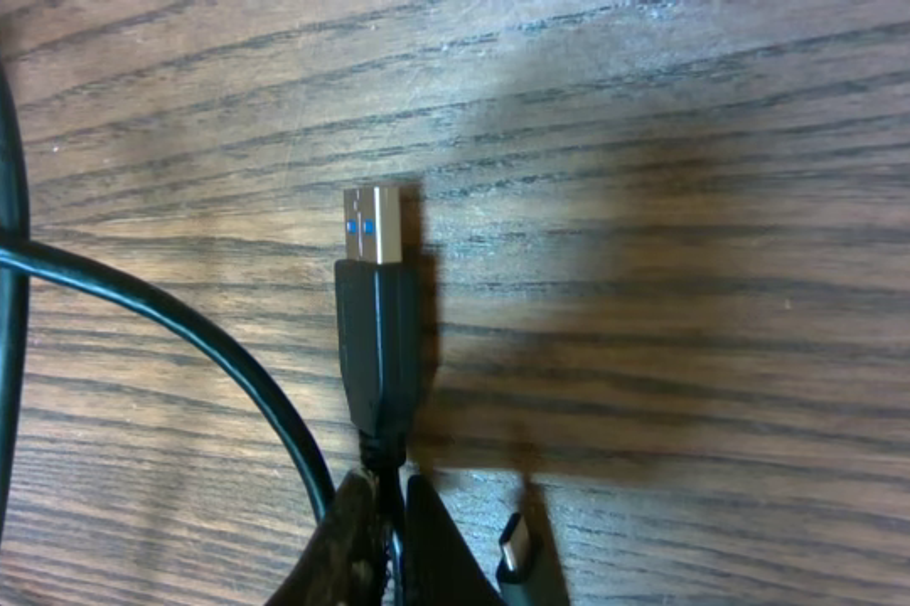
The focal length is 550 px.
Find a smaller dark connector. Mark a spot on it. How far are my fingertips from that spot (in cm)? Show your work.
Where the fingertips would meet: pixel (400, 500), depth: about 9.5 cm
Smaller dark connector: pixel (528, 573), depth: about 10.0 cm
Forward = object depth - fingertip depth = 10.0 - 9.5 = 0.5 cm
Right of the fingertips: about 2.3 cm
Down from the fingertips: about 1.6 cm
Straight-line distance = sqrt(forward^2 + right^2 + down^2) = sqrt(0.5^2 + 2.3^2 + 1.6^2) = 2.8 cm
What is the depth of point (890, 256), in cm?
7.6
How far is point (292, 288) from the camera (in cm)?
10.5
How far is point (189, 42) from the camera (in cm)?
9.8
